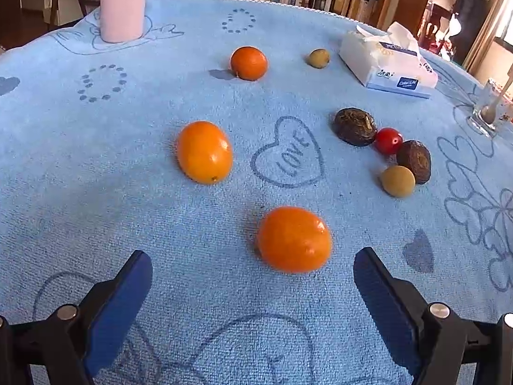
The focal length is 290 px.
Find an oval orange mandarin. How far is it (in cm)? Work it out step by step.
Position in the image: (204, 151)
Edges: (196, 121), (211, 183)
Size in the image = sqrt((211 - 196)^2 + (183 - 121)^2) = 64 px
Actual size ≈ 4.2 cm
Distance from the camera = focal length * actual size / size in the image = 290 * 4.2 / 64 = 19.0 cm
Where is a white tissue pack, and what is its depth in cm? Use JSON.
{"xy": [388, 66], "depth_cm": 31.1}
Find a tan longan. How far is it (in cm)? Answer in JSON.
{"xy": [397, 181], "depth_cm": 20.2}
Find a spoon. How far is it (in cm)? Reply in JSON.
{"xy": [489, 110], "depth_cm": 32.1}
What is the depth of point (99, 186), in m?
0.169
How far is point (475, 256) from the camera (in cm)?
18.0
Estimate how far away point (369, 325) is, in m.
0.138
